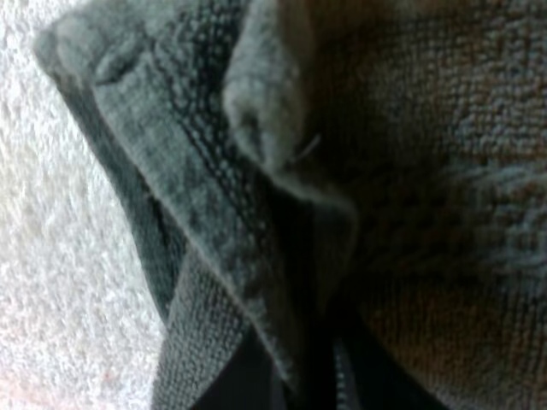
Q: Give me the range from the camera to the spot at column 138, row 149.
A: 13.2 centimeters
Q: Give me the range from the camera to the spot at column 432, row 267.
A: 13.0 centimeters
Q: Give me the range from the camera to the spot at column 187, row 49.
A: 12.6 centimeters
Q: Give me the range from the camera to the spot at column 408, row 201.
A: 12.9 centimeters
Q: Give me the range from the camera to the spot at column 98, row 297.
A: 21.4 centimeters
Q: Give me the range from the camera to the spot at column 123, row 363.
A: 21.8 centimeters
